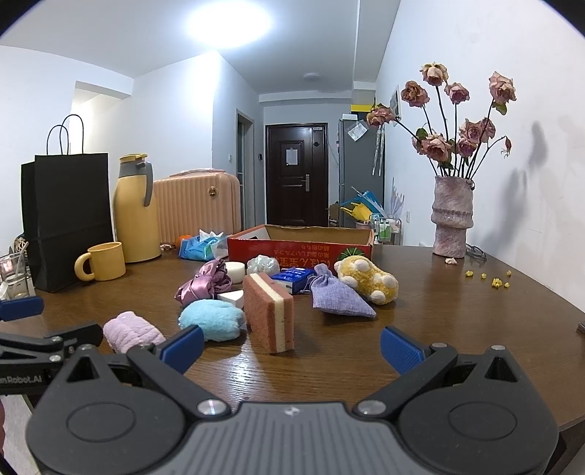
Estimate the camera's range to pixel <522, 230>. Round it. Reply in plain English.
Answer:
From where the picture was taken, pixel <522, 230> is about 57cm away.
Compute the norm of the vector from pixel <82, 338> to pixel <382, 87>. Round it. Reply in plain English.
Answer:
The 3D distance between pixel <82, 338> and pixel <382, 87> comes to 355cm.
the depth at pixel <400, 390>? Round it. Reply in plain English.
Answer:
Looking through the camera, pixel <400, 390> is about 6cm away.
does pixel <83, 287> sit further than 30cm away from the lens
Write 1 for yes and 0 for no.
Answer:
1
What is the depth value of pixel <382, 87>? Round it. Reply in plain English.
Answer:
The estimated depth of pixel <382, 87> from the camera is 266cm.
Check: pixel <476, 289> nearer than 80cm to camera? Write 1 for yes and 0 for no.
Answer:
1
